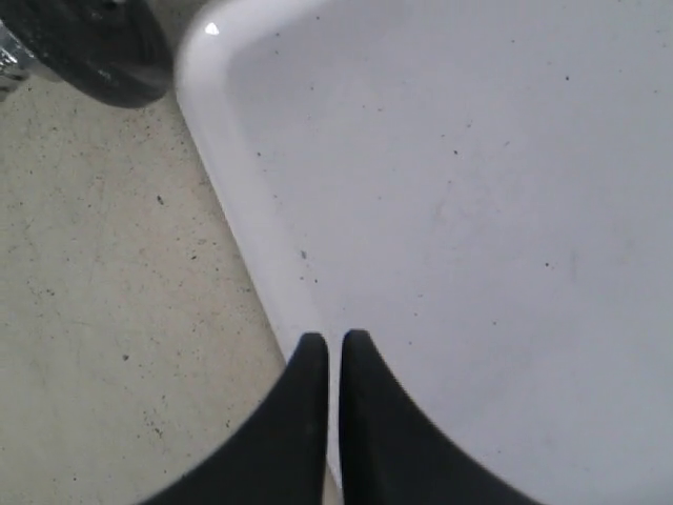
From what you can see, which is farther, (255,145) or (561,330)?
(255,145)

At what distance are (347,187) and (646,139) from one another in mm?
106

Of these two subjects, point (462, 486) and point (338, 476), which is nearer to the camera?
point (462, 486)

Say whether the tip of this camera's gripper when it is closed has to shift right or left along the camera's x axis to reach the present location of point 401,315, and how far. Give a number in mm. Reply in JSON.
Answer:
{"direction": "right", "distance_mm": 26}

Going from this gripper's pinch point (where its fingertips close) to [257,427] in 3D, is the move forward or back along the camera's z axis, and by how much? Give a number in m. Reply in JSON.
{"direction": "back", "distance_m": 0.043}

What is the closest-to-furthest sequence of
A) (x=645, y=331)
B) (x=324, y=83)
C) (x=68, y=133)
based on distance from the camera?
(x=645, y=331) < (x=324, y=83) < (x=68, y=133)

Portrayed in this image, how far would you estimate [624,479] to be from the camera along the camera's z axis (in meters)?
0.18

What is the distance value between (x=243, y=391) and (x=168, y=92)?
0.428 ft

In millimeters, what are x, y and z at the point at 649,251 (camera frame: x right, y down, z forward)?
(108, 7, 180)

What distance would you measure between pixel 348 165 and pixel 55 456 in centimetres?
18.3

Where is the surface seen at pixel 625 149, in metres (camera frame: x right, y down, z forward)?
(0.101, -0.028, 0.183)

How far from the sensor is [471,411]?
0.629ft

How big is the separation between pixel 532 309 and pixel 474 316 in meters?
0.02

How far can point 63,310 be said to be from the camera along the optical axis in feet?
0.77

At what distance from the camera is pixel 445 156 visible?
7.72 inches

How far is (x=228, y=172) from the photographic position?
8.35 inches

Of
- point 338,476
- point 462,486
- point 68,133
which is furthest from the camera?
point 68,133

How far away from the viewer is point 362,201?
0.665ft

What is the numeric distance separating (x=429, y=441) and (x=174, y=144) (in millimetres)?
183

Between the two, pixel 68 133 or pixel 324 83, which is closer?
pixel 324 83

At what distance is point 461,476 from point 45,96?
246mm

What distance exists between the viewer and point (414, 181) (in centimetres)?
19.8

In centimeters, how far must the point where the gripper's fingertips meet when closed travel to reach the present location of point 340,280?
8.5

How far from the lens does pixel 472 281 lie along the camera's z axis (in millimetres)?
193

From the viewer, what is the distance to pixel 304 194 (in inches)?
8.19

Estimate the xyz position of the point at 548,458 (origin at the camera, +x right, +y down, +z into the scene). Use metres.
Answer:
(0.076, 0.081, 0.186)

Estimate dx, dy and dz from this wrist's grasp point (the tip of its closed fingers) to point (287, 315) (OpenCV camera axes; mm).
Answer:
(-18, 2, 85)
